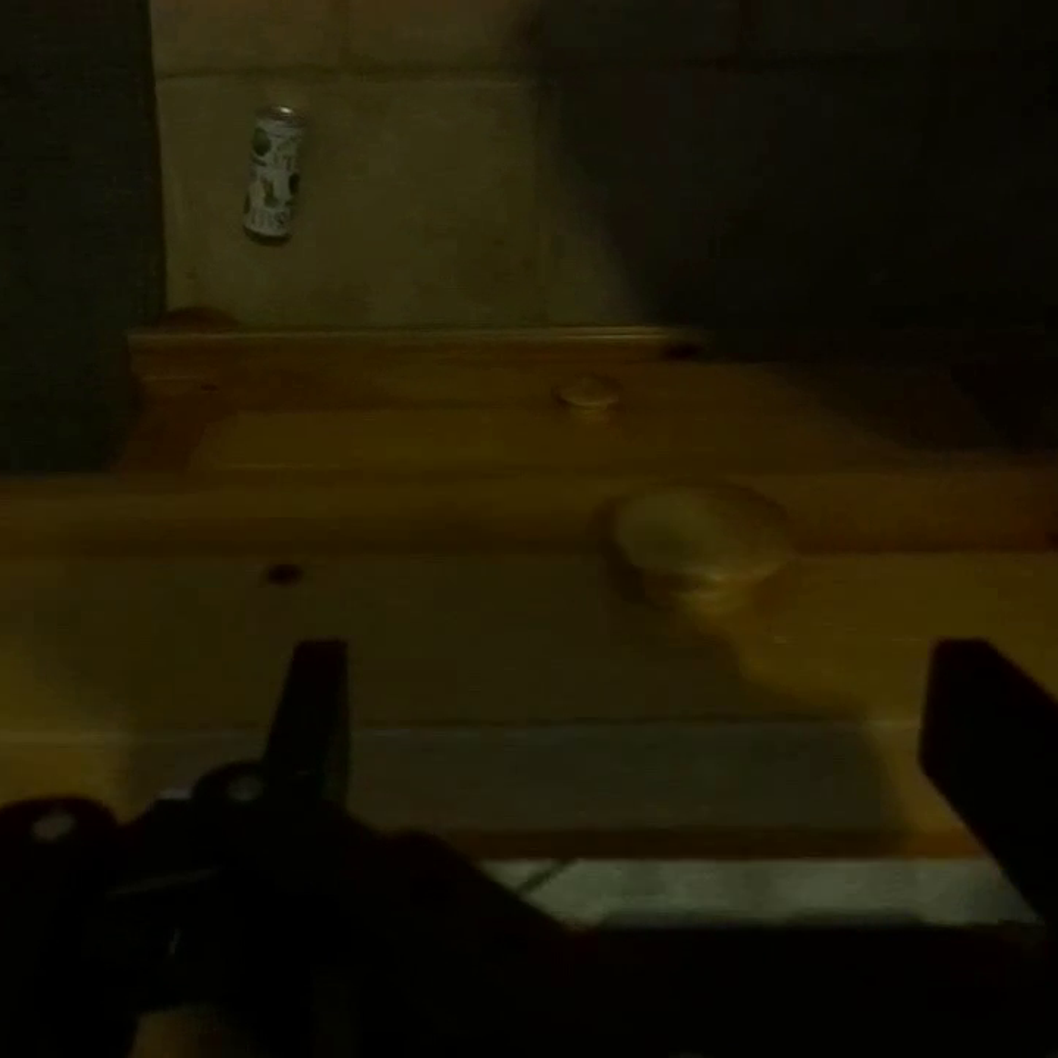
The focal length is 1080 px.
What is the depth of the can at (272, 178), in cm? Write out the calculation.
Real size ≈ 10.9 cm
Edge pixels: (264, 242), (282, 106)
Size in pixels = √((282 − 264)² + (242 − 106)²) = 137 px
Depth = focal length × real size / size in pixels = 1080 × 10.9 / 137 = 85.9 cm
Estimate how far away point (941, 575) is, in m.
0.278
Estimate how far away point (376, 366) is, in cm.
83.6
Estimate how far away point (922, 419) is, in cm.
72.7
